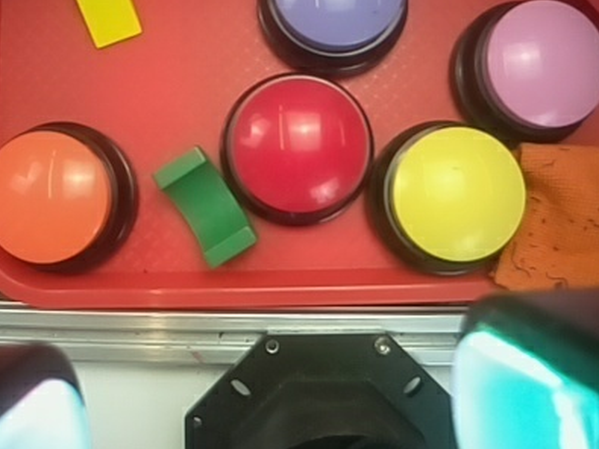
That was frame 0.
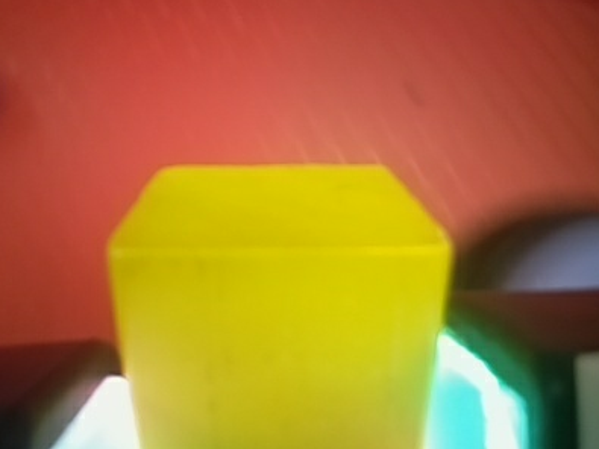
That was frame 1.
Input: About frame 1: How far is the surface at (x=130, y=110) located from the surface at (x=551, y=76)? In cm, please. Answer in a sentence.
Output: My estimate is 12.8 cm.
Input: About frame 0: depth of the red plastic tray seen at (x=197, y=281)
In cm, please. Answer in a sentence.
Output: That's 28.6 cm.
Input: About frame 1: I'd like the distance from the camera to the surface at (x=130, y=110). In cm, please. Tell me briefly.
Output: Estimated at 14.5 cm.
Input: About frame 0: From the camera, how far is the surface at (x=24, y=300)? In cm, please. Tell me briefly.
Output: 28.0 cm, roughly.
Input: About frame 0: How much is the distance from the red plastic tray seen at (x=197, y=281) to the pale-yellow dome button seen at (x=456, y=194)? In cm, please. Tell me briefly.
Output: Around 15.0 cm, point to point.
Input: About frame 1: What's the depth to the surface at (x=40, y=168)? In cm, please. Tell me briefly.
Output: 14.4 cm.
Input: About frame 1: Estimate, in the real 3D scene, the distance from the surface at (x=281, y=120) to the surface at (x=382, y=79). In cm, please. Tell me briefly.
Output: approx 3.3 cm
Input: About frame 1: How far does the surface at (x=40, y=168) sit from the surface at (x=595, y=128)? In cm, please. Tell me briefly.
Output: ~16.8 cm
